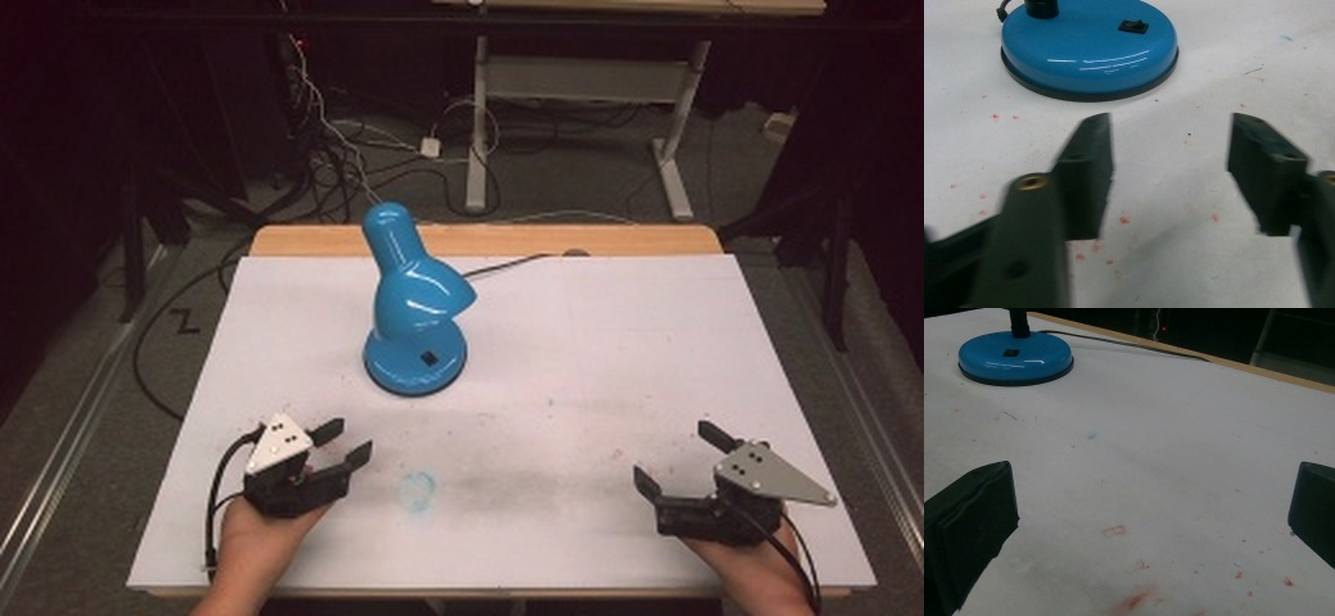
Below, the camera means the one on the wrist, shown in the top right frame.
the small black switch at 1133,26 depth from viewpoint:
219 mm
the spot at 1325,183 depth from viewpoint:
70 mm
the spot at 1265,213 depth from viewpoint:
81 mm
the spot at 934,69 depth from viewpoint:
218 mm
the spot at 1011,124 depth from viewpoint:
182 mm
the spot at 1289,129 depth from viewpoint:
182 mm
